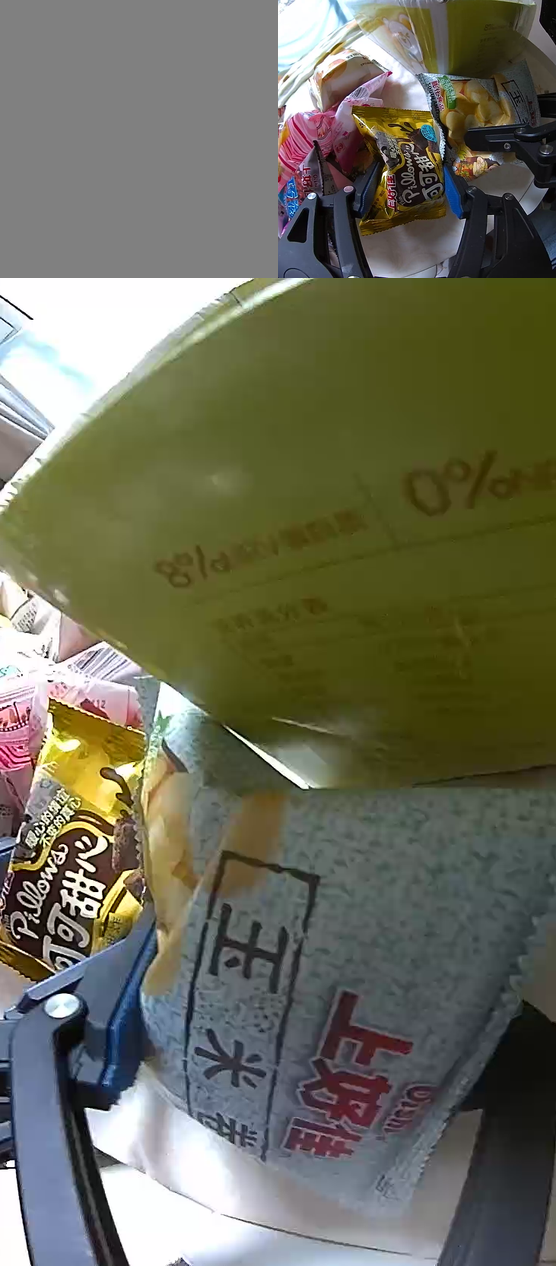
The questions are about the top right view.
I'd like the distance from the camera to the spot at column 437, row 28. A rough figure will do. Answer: Approximately 6 cm
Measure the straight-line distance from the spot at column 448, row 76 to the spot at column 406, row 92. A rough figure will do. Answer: Approximately 9 cm
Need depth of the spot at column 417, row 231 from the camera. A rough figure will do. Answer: Approximately 12 cm
